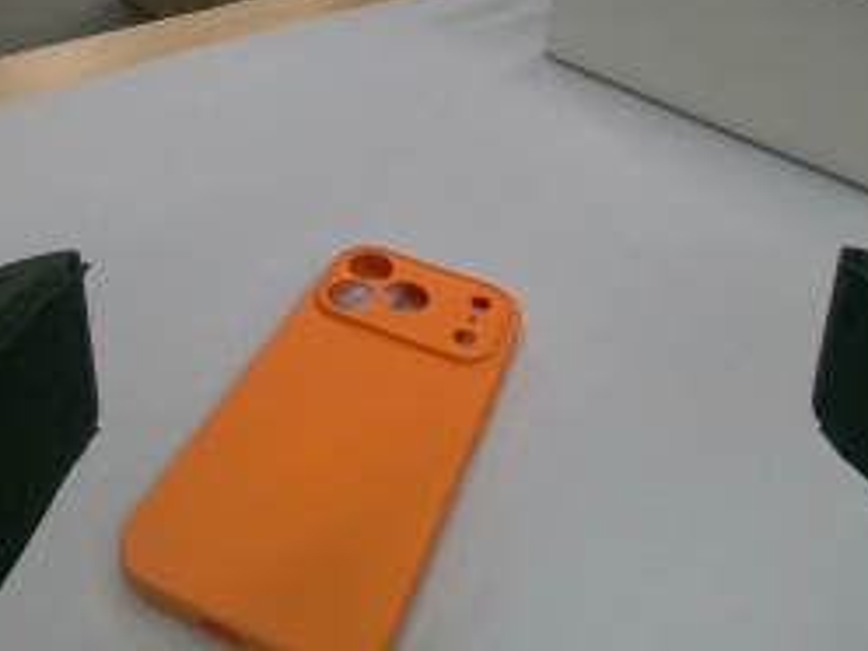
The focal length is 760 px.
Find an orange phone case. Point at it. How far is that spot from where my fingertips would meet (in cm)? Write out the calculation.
Where the fingertips would meet: pixel (439, 281), depth ≈ 11.4 cm
Orange phone case: pixel (278, 533), depth ≈ 20.1 cm
Ahead = object depth - fingertip depth = 20.1 - 11.4 = 8.7 cm
Right of the fingertips ≈ -3.5 cm
Down from the fingertips ≈ 7.2 cm
Straight-line distance = √(ahead² + right² + down²) = √(8.7² + (-3.5)² + 7.2²) = 11.8 cm
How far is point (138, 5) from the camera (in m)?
2.052
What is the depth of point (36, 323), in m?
0.076
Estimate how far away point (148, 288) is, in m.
0.287
